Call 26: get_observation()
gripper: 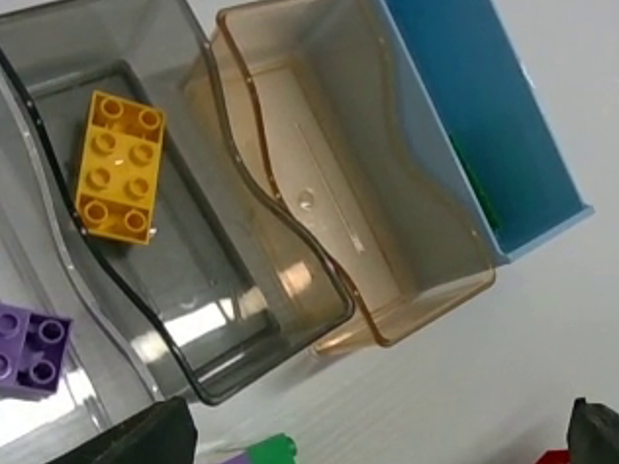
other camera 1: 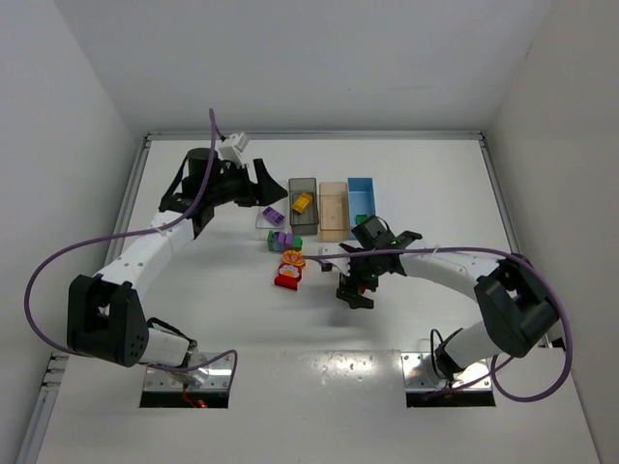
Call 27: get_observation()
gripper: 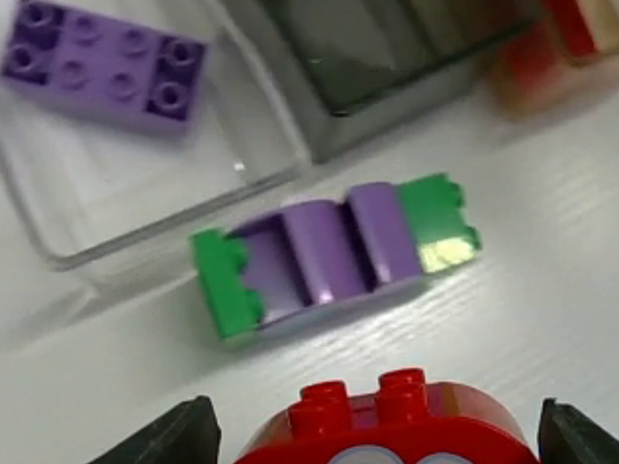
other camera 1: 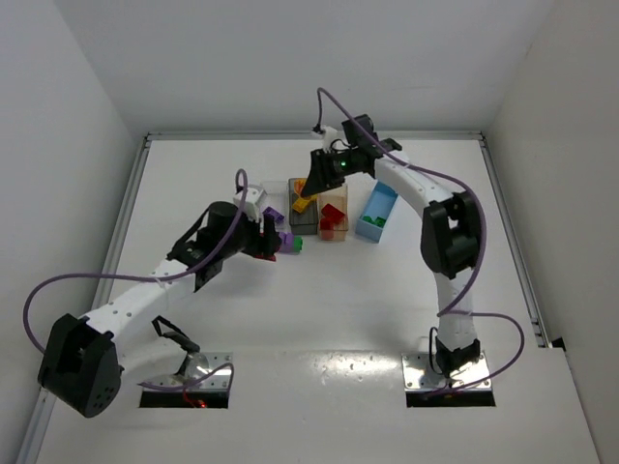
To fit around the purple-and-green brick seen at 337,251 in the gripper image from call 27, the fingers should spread 3.1 cm.
